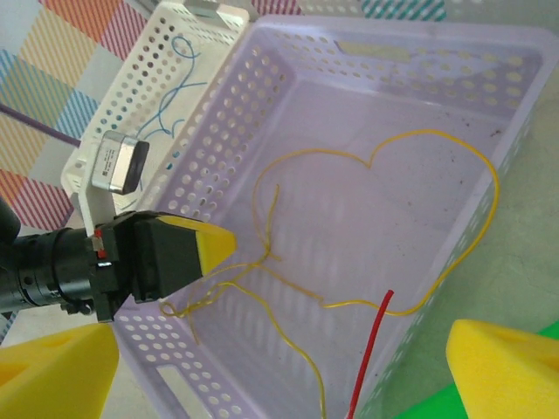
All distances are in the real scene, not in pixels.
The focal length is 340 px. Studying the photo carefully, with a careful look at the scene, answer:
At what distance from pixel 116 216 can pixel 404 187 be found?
22.9 cm

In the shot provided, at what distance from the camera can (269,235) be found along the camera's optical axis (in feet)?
1.141

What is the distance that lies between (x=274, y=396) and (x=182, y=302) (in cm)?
14.4

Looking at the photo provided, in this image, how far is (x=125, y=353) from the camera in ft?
1.005

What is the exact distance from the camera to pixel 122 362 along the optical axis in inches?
16.69

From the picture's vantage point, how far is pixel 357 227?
29.7 cm

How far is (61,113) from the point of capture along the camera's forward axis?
0.585m

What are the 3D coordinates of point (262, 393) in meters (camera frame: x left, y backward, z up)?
(0.012, -0.304, -0.163)

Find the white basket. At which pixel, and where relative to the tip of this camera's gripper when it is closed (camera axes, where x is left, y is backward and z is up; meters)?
[131,96], offset (0.209, -0.398, 0.200)

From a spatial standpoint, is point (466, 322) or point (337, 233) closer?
point (466, 322)

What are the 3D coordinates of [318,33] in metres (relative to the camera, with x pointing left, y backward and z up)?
(-0.036, -0.285, 0.148)

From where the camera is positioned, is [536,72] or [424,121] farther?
[424,121]

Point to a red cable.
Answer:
(370, 344)

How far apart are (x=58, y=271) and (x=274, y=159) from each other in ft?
0.737

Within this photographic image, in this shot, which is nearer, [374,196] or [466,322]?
[466,322]

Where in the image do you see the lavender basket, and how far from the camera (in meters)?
(288, 52), 0.343 meters

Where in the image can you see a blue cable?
[189,54]

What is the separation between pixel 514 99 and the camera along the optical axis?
23.0 cm

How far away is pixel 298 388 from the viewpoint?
28.7cm

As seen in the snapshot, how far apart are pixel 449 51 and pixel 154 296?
263 millimetres

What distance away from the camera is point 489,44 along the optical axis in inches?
7.90
